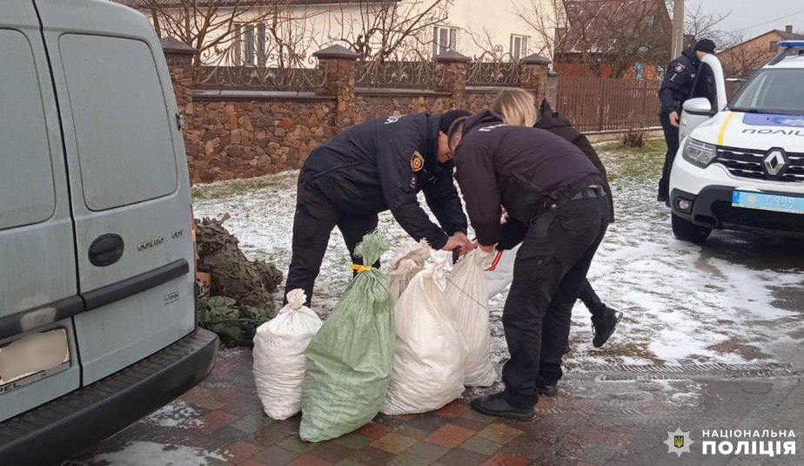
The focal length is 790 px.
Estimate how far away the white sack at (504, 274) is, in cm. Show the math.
Edges: (519, 245), (488, 298)
True size ≈ 36.4 cm
Apparent size = sqrt((519 - 488)^2 + (298 - 245)^2) = 61 px
Depth = focal length * true size / apparent size = 790 * 36.4 / 61 = 471.4 cm
